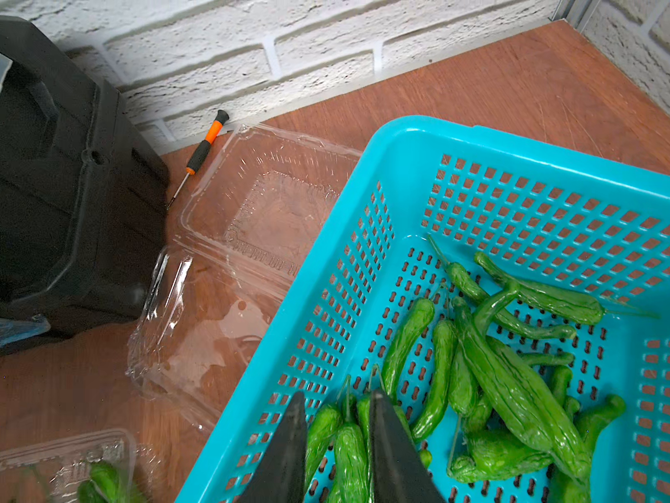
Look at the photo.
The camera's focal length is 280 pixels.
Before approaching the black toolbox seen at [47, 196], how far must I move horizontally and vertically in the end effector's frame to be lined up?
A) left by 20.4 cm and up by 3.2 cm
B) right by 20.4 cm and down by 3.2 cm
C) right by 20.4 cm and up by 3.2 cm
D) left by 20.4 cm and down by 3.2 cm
A) left by 20.4 cm and up by 3.2 cm
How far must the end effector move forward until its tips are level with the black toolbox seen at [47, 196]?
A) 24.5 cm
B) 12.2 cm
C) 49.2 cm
B) 12.2 cm
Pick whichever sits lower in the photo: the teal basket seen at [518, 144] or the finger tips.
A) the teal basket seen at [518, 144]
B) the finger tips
B) the finger tips
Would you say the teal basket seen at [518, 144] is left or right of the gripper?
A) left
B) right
B) right
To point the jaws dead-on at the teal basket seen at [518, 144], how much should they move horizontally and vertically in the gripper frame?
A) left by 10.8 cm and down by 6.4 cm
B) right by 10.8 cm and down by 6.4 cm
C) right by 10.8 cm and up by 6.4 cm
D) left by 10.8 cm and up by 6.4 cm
C) right by 10.8 cm and up by 6.4 cm
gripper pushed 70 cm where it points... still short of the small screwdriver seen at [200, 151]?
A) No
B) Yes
A) No
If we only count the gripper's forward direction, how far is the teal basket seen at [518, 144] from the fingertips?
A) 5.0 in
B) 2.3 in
A) 5.0 in
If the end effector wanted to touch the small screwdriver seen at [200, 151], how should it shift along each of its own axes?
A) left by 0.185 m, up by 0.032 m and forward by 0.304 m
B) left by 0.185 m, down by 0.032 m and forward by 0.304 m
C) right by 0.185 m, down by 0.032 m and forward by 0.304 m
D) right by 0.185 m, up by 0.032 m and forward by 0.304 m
A) left by 0.185 m, up by 0.032 m and forward by 0.304 m
